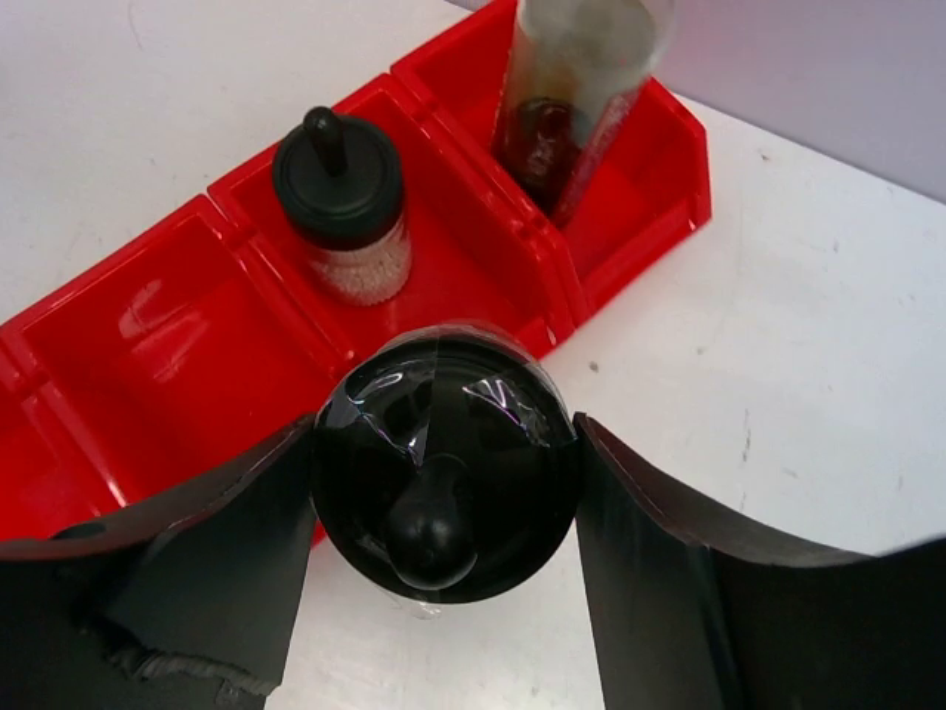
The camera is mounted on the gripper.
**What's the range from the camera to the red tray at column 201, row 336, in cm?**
35.8 cm.

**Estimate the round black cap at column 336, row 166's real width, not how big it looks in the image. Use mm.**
Probably around 63 mm.

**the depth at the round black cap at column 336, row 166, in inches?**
The round black cap at column 336, row 166 sits about 10.4 in away.

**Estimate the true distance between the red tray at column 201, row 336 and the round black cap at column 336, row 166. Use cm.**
My estimate is 16.0 cm.

